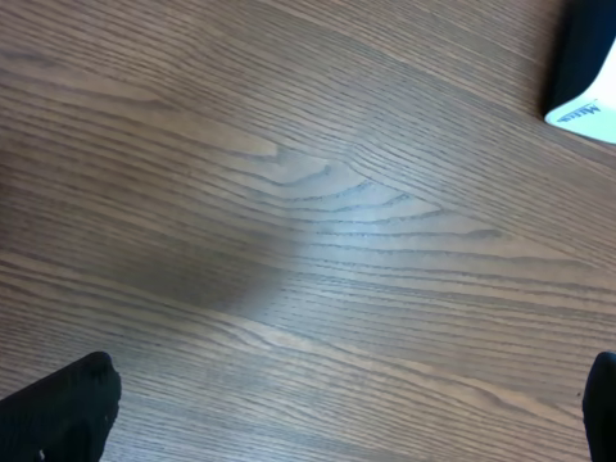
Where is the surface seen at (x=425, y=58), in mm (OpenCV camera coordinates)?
(87, -127, 303)

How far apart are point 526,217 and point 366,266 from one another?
13.8 centimetres

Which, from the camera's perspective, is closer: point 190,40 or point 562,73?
point 190,40

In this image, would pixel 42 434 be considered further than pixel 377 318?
No

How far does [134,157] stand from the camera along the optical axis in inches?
10.95

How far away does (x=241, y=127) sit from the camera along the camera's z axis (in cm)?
28.7

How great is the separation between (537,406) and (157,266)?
12.67 inches

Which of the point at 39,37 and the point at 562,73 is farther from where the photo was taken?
the point at 562,73

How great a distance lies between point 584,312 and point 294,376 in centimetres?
24.9

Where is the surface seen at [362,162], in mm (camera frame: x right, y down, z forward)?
(40, -50, 301)

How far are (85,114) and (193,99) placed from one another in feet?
0.22

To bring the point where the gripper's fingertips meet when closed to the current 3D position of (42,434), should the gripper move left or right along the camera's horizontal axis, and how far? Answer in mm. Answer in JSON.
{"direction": "left", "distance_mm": 52}

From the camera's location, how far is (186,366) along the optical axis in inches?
11.49

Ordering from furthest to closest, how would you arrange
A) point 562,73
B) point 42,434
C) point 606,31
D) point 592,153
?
point 592,153 → point 562,73 → point 606,31 → point 42,434

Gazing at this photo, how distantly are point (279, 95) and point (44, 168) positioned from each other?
0.517 feet

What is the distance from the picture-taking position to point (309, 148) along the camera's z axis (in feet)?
0.97

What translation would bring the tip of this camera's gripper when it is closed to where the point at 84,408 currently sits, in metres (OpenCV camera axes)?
(-0.050, 0.002, -0.009)

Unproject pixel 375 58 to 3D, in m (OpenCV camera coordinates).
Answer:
(0.049, -0.124, 0.297)

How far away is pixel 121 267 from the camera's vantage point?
11.08 inches

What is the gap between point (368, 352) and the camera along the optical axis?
12.24 inches

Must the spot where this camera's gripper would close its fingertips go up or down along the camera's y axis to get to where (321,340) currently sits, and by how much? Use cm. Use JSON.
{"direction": "down", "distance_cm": 4.6}

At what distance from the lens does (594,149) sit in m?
0.33

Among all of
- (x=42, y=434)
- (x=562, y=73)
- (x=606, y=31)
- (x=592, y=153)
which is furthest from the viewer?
(x=592, y=153)

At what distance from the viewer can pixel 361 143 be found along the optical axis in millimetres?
300

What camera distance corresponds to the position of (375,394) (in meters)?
0.31

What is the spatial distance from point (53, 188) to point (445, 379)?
0.31 metres

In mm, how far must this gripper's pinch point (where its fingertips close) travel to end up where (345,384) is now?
231
